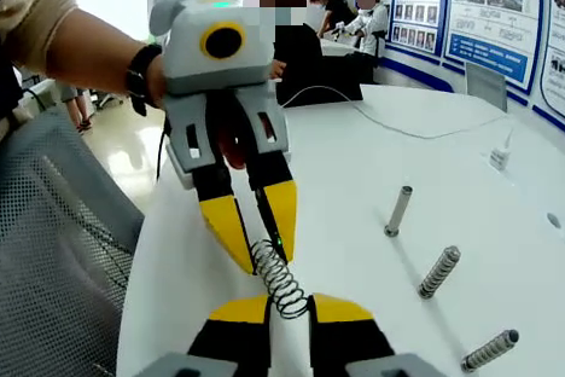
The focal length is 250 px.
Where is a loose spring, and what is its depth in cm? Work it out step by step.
Pixel: (277, 279)
Opposite edges: (265, 288), (290, 270)
Size in pixels = √((290 − 265)² + (288 − 270)²) = 31 px
Physical size ≈ 1.7 cm
Distance = focal length × physical size / size in pixels = 250 × 1.7 / 31 = 13.7 cm
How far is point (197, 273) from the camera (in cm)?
20.2
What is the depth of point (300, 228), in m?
0.255
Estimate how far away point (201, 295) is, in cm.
18.4
